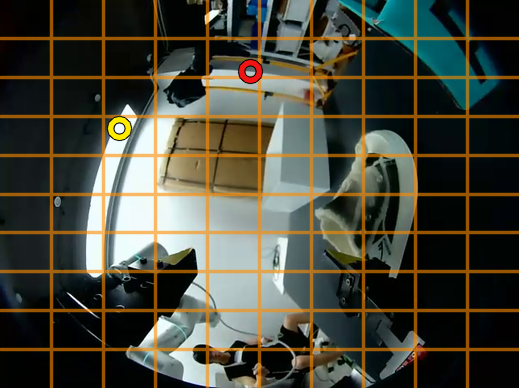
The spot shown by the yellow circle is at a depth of 1.28 metres.
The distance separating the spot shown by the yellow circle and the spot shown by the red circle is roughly 1.67 metres.
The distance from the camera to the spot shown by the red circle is 1.73 metres.
